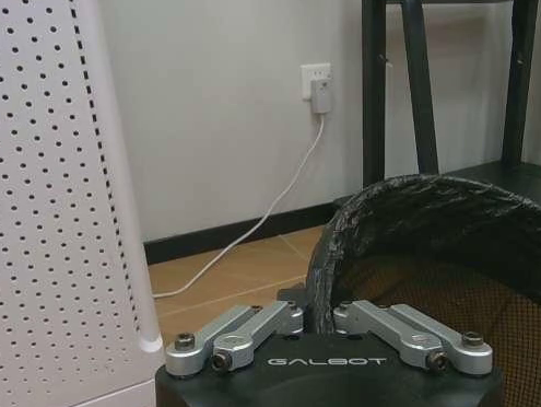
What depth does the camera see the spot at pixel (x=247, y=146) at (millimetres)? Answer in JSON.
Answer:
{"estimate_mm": 1073}
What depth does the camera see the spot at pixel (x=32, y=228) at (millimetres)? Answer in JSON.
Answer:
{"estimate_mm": 441}
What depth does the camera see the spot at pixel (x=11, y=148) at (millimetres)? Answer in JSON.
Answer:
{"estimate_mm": 415}
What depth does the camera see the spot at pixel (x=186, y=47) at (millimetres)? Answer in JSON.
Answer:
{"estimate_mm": 955}
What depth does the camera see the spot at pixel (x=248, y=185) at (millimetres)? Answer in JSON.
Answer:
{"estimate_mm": 1105}
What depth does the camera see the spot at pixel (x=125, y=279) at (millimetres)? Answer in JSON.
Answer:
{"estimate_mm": 498}
